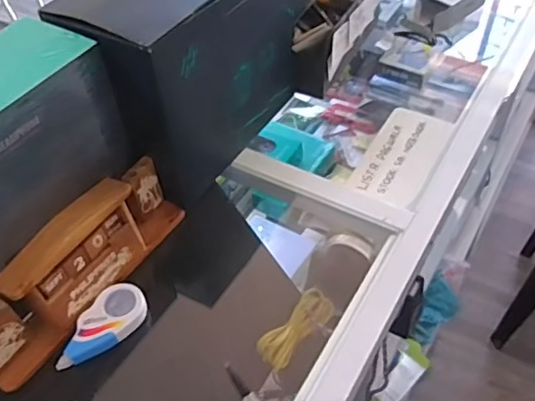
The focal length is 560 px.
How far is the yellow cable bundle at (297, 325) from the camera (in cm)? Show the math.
Opposite edges: (326, 297), (264, 361)
True size ≈ 11.8 cm
Size in pixels = √((326 - 264)² + (361 - 297)²) = 89 px
Distance from the camera = focal length · true size / size in pixels = 560 · 11.8 / 89 = 74.2 cm
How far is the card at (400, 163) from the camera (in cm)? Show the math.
Opposite edges: (425, 114), (377, 198)
True size ≈ 11.5 cm
Size in pixels = √((425 - 377)² + (198 - 114)²) = 97 px
Distance from the camera = focal length · true size / size in pixels = 560 · 11.5 / 97 = 66.4 cm
